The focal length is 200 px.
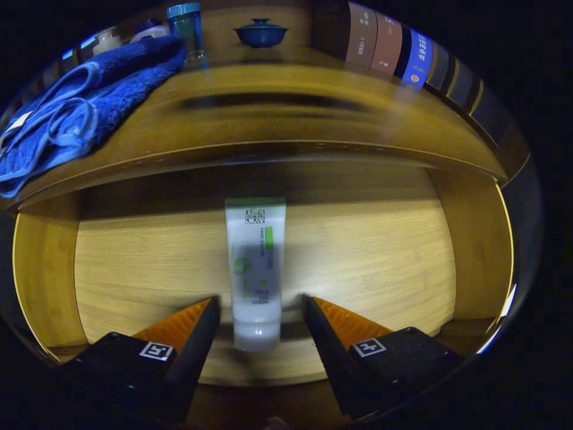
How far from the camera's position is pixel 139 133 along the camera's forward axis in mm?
59

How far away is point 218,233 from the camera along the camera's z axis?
0.17m

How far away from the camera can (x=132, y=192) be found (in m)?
0.17

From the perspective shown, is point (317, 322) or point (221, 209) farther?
point (221, 209)

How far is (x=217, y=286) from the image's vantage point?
15.2 cm

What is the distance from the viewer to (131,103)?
0.06 m

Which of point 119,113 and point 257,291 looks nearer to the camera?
point 119,113

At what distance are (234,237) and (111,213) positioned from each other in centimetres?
16.2

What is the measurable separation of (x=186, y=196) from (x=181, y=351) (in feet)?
0.53

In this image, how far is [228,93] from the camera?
0.245ft

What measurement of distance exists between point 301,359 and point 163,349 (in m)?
0.14

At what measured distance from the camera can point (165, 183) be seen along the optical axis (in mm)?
179

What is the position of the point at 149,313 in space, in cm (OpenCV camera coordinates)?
(-12.9, 11.0, 13.0)

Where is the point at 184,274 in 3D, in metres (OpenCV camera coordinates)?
(-0.090, 0.061, 0.151)

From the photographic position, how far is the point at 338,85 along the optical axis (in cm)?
8.8

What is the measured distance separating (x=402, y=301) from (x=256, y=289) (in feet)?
0.53

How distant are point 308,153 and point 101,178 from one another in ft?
0.28

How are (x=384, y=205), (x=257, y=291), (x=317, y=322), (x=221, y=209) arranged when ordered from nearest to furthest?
(x=317, y=322) < (x=257, y=291) < (x=221, y=209) < (x=384, y=205)

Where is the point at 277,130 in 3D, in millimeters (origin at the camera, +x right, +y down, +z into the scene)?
(-2, -34, 63)

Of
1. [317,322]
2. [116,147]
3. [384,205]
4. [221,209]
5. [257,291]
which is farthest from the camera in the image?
[384,205]

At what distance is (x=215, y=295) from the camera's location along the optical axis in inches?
5.85

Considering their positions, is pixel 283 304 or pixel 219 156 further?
pixel 283 304

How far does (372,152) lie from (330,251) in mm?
127
